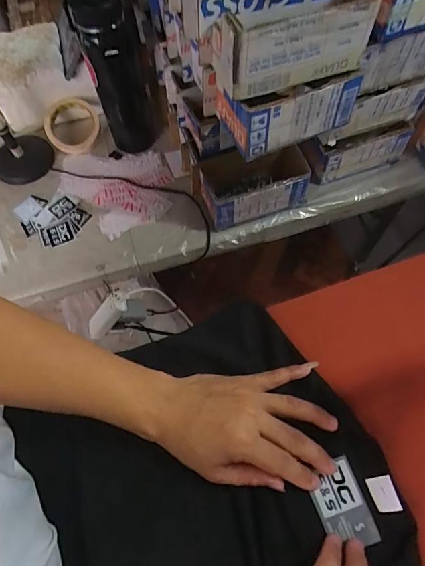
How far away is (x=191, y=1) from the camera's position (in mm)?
420

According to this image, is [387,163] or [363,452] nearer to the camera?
[363,452]

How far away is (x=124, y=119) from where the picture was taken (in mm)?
710

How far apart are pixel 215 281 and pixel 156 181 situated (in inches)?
33.57

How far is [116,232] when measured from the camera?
2.088 ft

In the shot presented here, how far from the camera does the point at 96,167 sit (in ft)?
2.282

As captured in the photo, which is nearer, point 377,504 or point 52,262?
point 377,504

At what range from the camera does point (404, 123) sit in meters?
0.588

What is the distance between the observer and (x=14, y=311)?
322 mm

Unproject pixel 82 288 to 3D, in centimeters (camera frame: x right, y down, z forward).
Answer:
(-21.1, 0.8, 62.4)

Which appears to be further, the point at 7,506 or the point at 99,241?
the point at 99,241

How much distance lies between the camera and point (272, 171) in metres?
0.653

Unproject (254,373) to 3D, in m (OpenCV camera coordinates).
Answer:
(0.041, 0.088, 0.377)

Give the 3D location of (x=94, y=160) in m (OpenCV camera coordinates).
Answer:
(-0.218, -0.227, 0.705)

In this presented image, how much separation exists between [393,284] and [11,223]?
0.603m

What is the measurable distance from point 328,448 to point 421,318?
171mm

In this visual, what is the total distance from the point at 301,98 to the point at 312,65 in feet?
0.119

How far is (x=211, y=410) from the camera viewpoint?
33.1cm

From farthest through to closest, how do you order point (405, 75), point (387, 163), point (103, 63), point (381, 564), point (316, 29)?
point (387, 163) > point (103, 63) > point (405, 75) > point (316, 29) > point (381, 564)

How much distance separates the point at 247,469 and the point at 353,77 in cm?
42.4

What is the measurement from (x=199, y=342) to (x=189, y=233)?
27.1 cm

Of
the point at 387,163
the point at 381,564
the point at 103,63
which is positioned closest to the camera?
the point at 381,564

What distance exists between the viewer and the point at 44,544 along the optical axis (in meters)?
0.307
